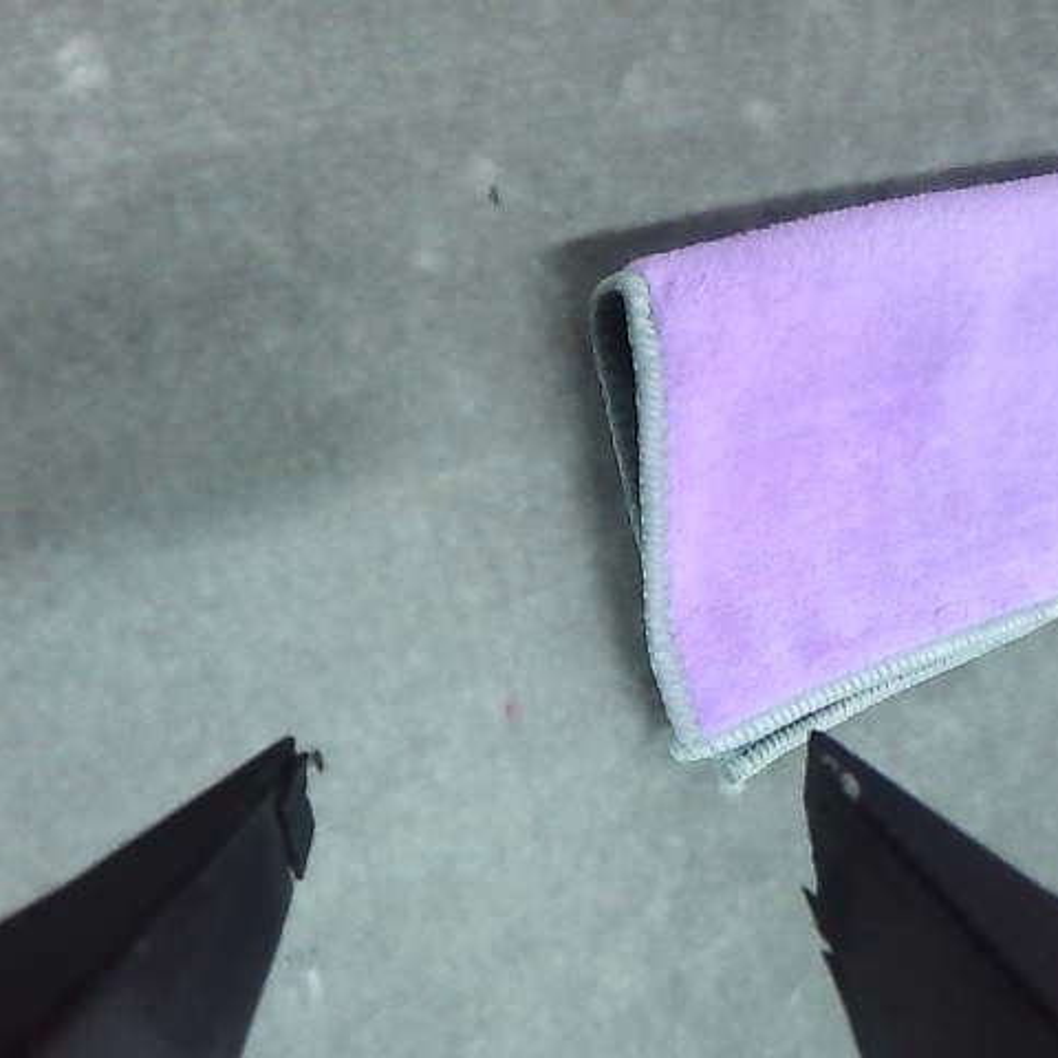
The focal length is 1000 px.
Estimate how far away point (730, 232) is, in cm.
24.2
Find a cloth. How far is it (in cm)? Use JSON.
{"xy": [920, 424], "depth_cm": 25.7}
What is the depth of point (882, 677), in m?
0.260
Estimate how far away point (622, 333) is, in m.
0.228
